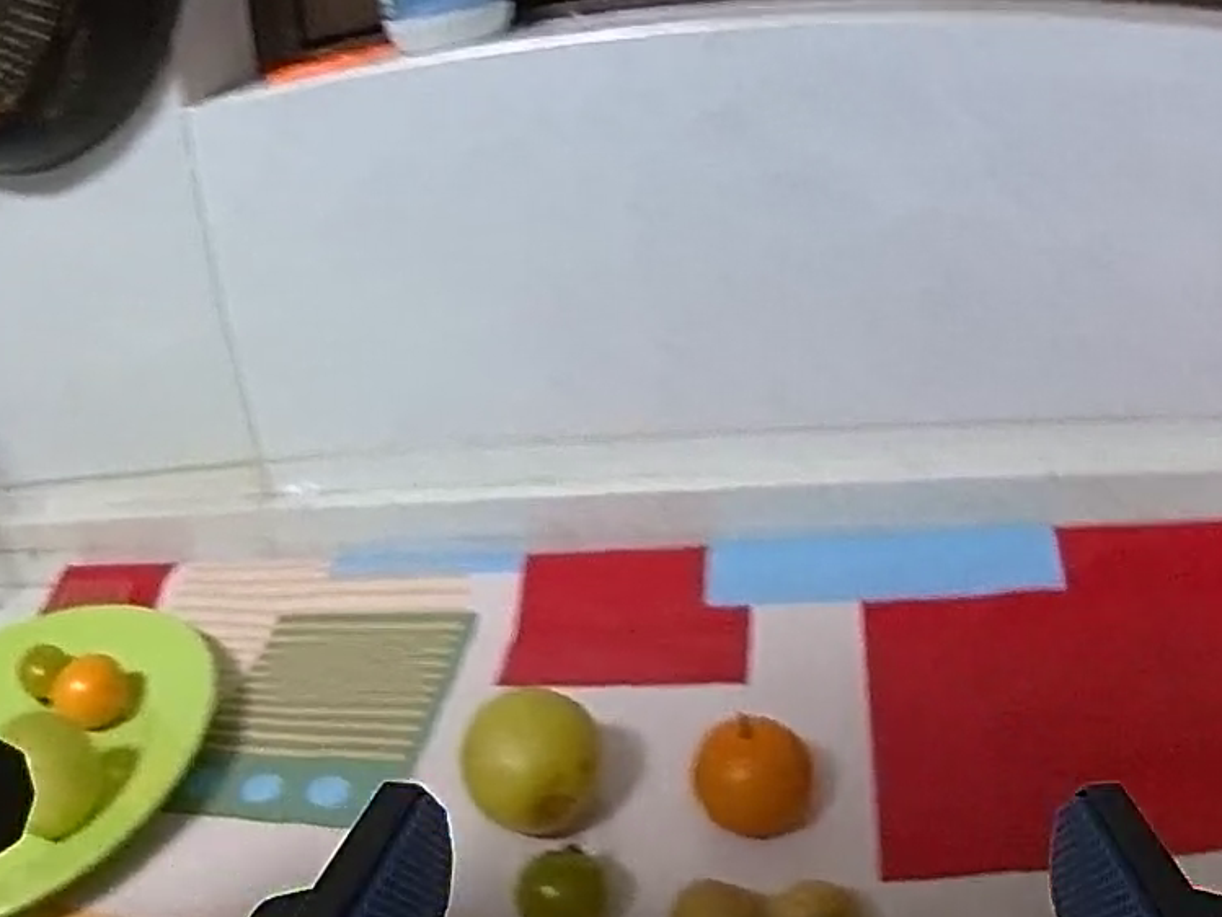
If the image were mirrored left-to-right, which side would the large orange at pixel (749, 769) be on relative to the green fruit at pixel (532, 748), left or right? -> Left.
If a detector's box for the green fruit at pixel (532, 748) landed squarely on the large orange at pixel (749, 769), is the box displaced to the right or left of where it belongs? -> Right.
